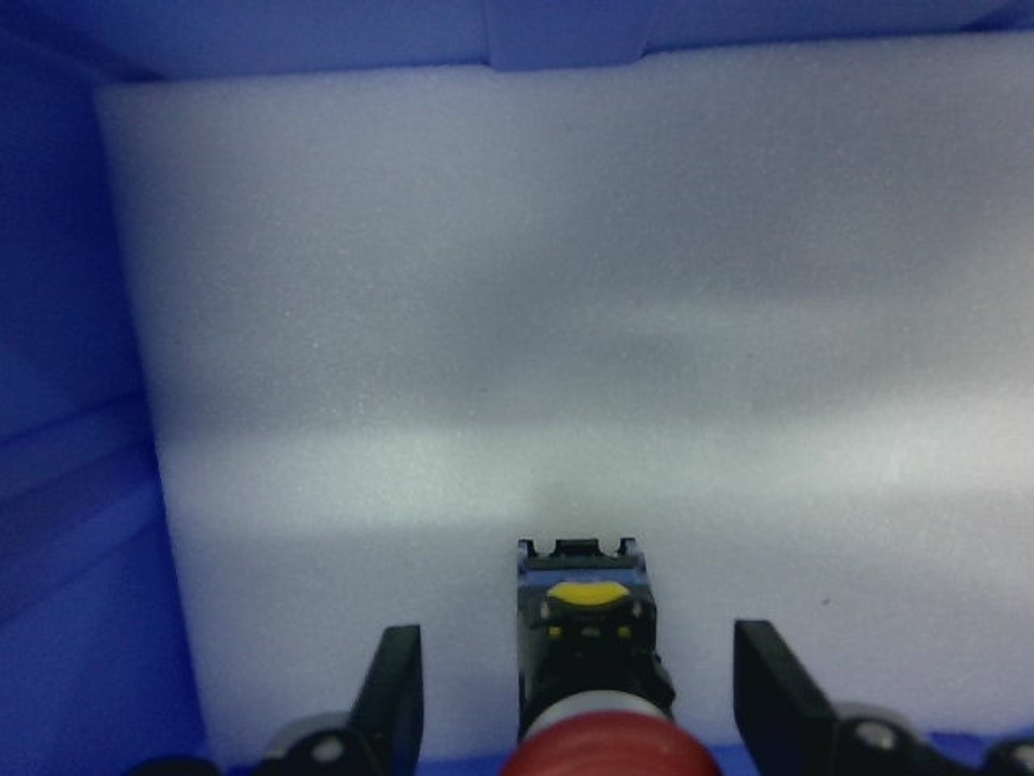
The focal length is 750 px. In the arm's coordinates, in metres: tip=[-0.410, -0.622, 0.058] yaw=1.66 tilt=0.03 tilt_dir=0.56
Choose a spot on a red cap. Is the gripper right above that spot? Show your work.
Red cap: at (601, 742)
Spot straight below the gripper: (576, 660)
Error right in the picture ~ 0.001 m
Error up in the picture ~ 0.005 m (as if seen from straight overhead; perspective puts the point's pixel below the landing spot)
Picture right, in the arm's axes = (cos(yaw), sin(yaw)) = (cos(1.66), sin(1.66)) = (-0.089, 0.996)
Picture up, in the arm's axes = (-sin(yaw), cos(yaw)) = (-0.996, -0.089)
Move = error right * picture right + error up * picture up = 0.001 * (-0.089, 0.996) + 0.005 * (-0.996, -0.089) = (-0.005, 0.001) m
Target = tip + move = (-0.410, -0.622) + (-0.005, 0.001) = (-0.415, -0.621) m
Distance to move = sqrt((-0.005)**2 + 0.001**2) = 0.005 m
Lined up (within 0.02 m)? 0.005 < 0.02, so yes
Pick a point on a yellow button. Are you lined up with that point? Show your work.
Yellow button: at (579, 594)
Spot straight below the gripper: (576, 660)
Error right in the picture ~ 0.002 m
Error up in the picture ~ 0.010 m
Picture right, in the arm's axes = (cos(yaw), sin(yaw)) = (cos(1.66), sin(1.66)) = (-0.089, 0.996)
Picture up, in the arm's axes = (-sin(yaw), cos(yaw)) = (-0.996, -0.089)
Move = error right * picture right + error up * picture up = 0.002 * (-0.089, 0.996) + 0.010 * (-0.996, -0.089) = (-0.010, 0.001) m
Target = tip + move = (-0.410, -0.622) + (-0.010, 0.001) = (-0.420, -0.621) m
Distance to move = sqrt((-0.010)**2 + 0.001**2) = 0.010 m
Lined up (within 0.02 m)? 0.010 < 0.02, so yes
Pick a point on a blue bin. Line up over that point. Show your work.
Blue bin: at (99, 699)
Spot straight below the gripper: (576, 660)
Error right in the picture ~ -0.113 m
Error up in the picture ~ -0.015 m
Picture right, in the arm's axes = (cos(yaw), sin(yaw)) = (cos(1.66), sin(1.66)) = (-0.089, 0.996)
Picture up, in the arm's axes = (-sin(yaw), cos(yaw)) = (-0.996, -0.089)
Move = error right * picture right + error up * picture up = -0.113 * (-0.089, 0.996) + (-0.015) * (-0.996, -0.089) = (0.025, -0.111) m
Target = tip + move = (-0.410, -0.622) + (0.025, -0.111) = (-0.385, -0.733) m
Distance to move = sqrt(0.025**2 + (-0.111)**2) = 0.114 m
Lined up to begin with (within 0.02 m)? 0.114 >= 0.02, so no
